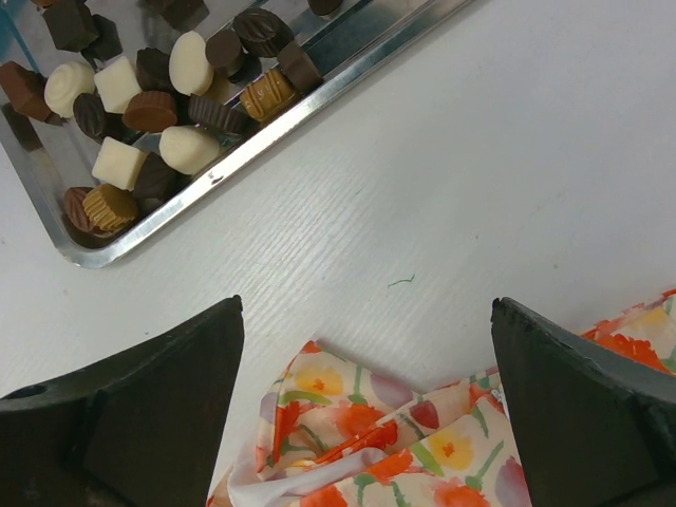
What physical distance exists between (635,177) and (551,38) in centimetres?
8.9

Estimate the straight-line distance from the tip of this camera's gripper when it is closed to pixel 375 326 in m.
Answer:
0.12

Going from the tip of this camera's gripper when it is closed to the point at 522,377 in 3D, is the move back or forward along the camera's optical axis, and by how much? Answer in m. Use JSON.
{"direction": "back", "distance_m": 0.034}

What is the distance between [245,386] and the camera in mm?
287

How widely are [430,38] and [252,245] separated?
0.532 ft

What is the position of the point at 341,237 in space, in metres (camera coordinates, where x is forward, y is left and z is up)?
(0.273, -0.003, 0.010)

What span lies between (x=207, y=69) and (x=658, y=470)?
0.958ft

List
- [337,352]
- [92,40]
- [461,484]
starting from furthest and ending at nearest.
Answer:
[92,40] > [337,352] > [461,484]

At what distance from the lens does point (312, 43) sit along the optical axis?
0.28 metres

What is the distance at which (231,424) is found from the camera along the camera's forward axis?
0.29 meters

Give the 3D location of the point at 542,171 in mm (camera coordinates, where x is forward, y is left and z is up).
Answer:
(242, -112, 45)

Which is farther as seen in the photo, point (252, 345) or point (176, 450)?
point (252, 345)

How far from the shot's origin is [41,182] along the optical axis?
32.5cm

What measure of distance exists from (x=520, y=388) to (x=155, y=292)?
252 millimetres

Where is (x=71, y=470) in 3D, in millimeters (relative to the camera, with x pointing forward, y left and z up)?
(67, 38, -31)

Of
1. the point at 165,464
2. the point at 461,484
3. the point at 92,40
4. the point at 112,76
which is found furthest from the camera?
the point at 92,40

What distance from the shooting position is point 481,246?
0.25 m

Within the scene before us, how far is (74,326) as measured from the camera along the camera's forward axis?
0.32m

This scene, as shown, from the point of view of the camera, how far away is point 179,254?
0.30 m

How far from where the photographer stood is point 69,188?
0.31 m

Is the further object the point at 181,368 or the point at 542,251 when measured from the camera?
the point at 542,251

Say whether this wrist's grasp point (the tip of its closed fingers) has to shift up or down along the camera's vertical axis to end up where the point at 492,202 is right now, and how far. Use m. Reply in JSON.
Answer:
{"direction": "up", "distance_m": 0.046}

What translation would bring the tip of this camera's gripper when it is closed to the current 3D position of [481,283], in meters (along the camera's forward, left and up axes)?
(0.100, -0.071, 0.000)

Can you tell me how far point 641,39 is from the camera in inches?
9.03

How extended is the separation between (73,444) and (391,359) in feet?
0.69

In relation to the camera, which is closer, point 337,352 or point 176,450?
point 176,450

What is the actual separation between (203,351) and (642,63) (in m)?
0.26
